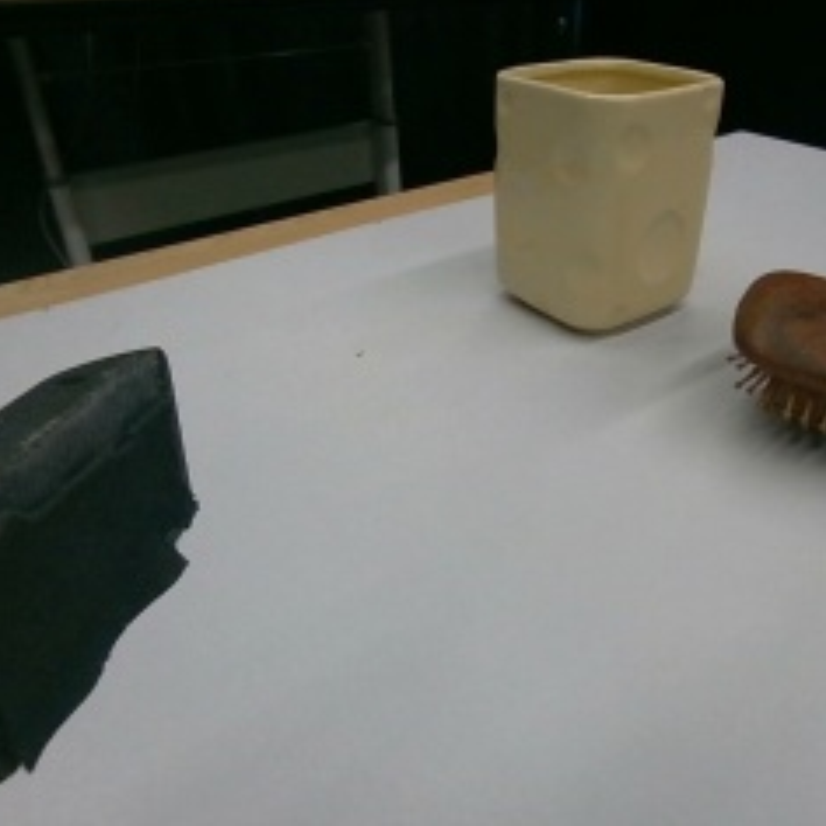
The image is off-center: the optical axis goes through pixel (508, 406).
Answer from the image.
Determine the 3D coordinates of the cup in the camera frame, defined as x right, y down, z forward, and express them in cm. (4.3, -9.2, 31.9)
